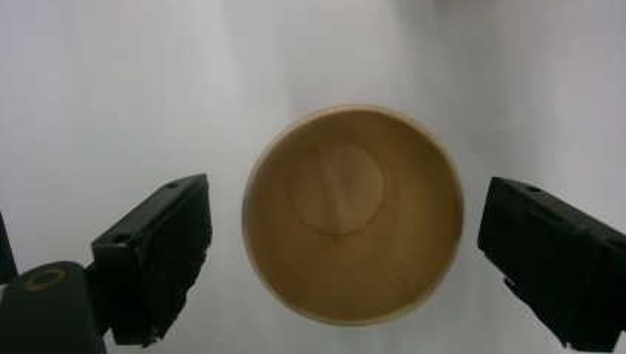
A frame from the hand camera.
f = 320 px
is the surface at (551,279) further away than 1.6in from cam
Yes

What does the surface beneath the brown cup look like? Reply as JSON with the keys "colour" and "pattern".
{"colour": "pale grey-white", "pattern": "plain"}

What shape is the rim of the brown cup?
Round, like a circle

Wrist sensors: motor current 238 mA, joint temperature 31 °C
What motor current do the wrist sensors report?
The motor current is reported as 238 mA.

How far away from the viewer does the brown paper cup located at (353,214) sit, in inches? Round it.
7

The surface at (625,205) is how far from the camera, in inches? Round it.
7

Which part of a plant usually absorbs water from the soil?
The roots

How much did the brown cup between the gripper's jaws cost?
Can't tell from the photo

